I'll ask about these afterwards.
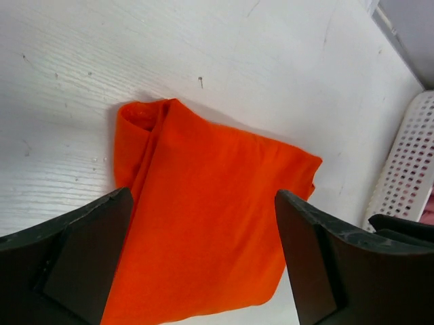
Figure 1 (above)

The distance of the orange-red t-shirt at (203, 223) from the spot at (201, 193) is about 0.03 m.
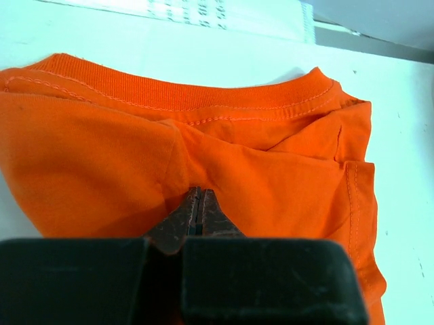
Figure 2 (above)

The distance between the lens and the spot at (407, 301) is 0.25 m.
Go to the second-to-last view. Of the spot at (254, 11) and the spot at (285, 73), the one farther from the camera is the spot at (285, 73).
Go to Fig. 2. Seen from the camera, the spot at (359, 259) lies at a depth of 0.20 m.
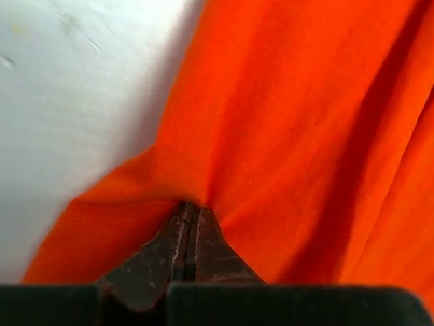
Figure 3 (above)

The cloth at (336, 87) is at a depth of 0.15 m.
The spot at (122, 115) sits 0.13 m from the camera.
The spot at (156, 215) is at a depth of 0.14 m.
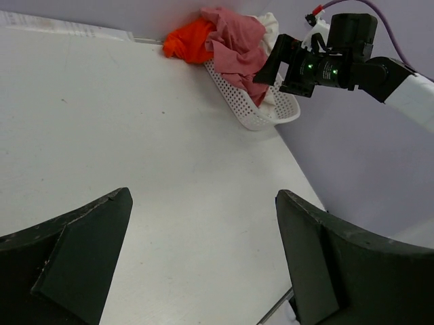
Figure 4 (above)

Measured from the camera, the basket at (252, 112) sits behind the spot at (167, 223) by 0.21 m.
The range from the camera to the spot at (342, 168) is 0.81 m.
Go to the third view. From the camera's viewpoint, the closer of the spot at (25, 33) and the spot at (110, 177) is the spot at (25, 33).
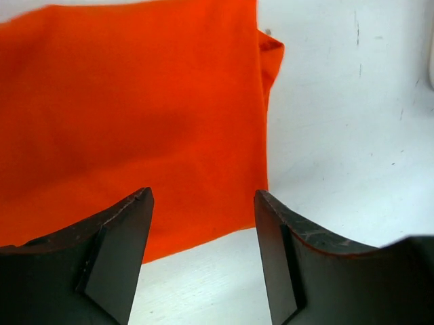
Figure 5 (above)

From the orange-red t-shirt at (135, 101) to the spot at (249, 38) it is 0.10 m.
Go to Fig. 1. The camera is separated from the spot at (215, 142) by 0.22 m.
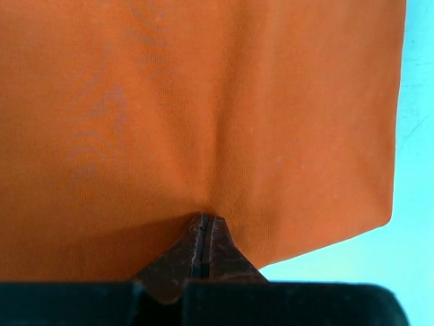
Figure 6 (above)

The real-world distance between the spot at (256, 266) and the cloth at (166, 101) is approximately 0.09 m.
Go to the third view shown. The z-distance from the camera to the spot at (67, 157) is 0.12 m.
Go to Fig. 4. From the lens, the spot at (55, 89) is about 0.49 m away.
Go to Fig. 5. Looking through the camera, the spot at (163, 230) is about 0.23 m away.
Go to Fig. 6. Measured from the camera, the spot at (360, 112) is 0.19 m away.
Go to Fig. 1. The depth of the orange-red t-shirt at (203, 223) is 0.24 m.
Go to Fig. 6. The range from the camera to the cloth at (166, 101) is 0.12 m.
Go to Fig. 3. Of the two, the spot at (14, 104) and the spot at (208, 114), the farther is the spot at (208, 114).
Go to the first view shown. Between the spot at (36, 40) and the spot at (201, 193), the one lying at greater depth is the spot at (201, 193).
